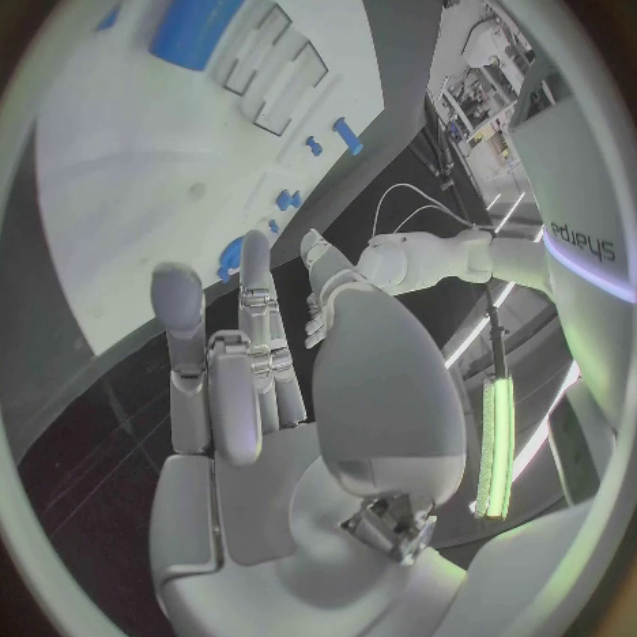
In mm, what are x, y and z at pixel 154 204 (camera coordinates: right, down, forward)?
(-134, -76, 102)

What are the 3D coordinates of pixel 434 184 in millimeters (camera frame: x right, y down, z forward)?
(466, -423, 572)

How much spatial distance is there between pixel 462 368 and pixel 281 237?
121.24 inches

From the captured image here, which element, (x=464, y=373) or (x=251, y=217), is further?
(x=464, y=373)

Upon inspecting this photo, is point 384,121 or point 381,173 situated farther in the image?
point 381,173

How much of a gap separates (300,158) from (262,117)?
0.398 feet

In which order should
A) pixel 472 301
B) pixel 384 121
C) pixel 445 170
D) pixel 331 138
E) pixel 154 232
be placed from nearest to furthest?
pixel 154 232
pixel 331 138
pixel 384 121
pixel 445 170
pixel 472 301

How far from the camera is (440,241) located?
378 millimetres

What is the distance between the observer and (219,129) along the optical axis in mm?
102

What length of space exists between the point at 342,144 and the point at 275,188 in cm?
13.4

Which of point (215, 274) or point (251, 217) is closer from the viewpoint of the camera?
point (251, 217)

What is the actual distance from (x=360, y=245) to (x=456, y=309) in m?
0.69

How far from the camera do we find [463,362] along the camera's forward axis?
234.5 centimetres

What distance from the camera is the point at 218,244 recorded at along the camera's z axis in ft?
0.77

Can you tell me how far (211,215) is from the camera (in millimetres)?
177

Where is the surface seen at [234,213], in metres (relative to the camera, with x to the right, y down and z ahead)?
(-0.108, -0.111, 0.209)

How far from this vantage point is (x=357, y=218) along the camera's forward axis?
72.9 centimetres

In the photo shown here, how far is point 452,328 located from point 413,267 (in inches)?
33.92

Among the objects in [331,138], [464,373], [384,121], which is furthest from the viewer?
[464,373]

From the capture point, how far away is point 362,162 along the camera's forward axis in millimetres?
401

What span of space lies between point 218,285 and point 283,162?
0.842 feet

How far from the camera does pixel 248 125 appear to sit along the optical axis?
119 millimetres

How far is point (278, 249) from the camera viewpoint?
1.618 feet
